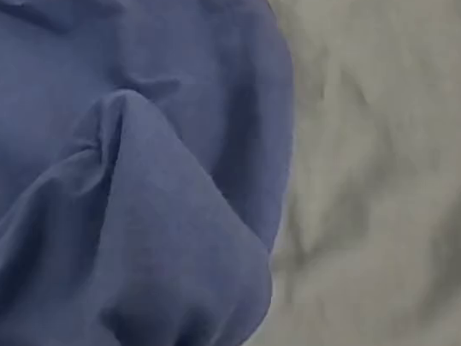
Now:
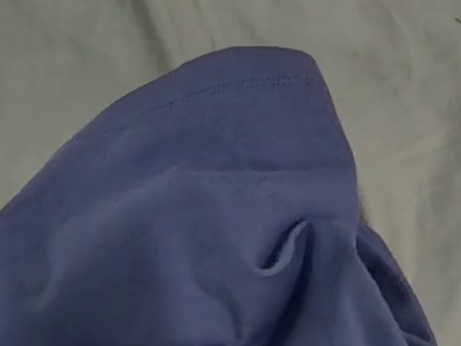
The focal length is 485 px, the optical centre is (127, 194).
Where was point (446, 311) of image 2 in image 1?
out of view
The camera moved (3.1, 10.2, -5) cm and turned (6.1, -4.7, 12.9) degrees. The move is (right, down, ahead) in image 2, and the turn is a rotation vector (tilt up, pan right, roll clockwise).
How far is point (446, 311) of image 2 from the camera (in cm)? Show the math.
Match in image 1: out of view, so can't triangulate
Depth by eye ≈ 14.7 cm
